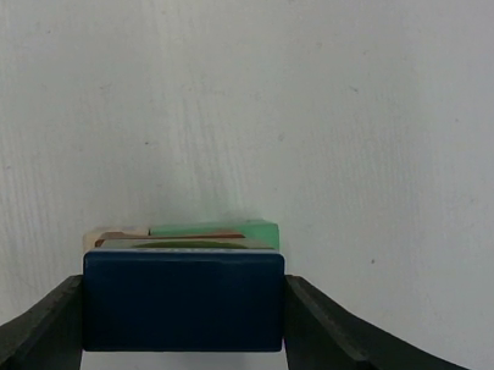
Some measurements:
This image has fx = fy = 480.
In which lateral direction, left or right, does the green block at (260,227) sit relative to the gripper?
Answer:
Looks like right.
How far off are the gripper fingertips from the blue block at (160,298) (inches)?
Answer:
I'd put it at 0.5 in.
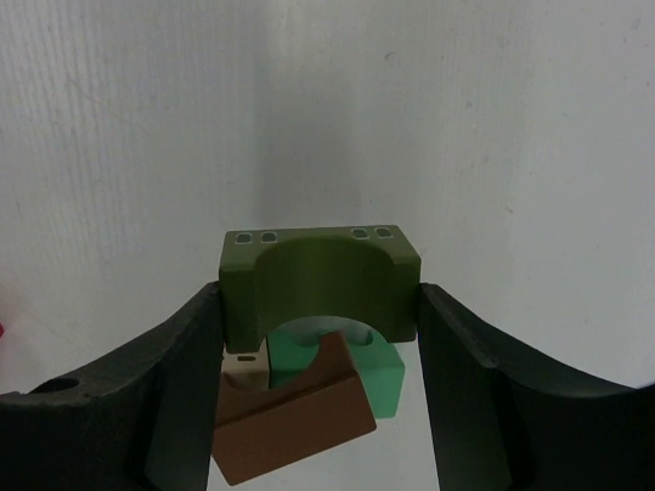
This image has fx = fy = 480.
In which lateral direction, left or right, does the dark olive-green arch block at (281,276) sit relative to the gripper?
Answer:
Looks like left.
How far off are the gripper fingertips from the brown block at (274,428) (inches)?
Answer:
I'd put it at 2.6 in.
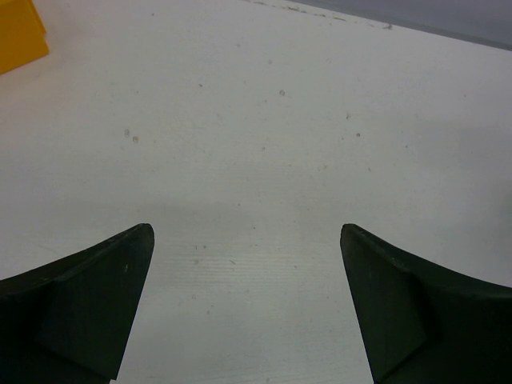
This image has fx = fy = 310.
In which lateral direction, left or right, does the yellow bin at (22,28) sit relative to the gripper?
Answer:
Looks like left.
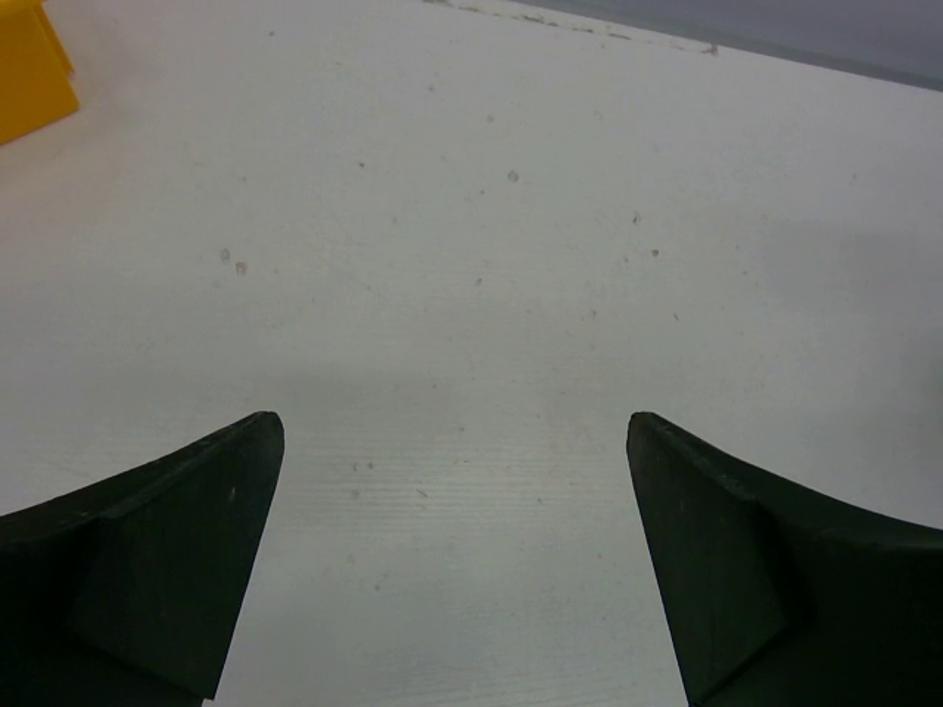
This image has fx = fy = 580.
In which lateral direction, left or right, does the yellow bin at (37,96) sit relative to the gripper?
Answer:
Looks like left.
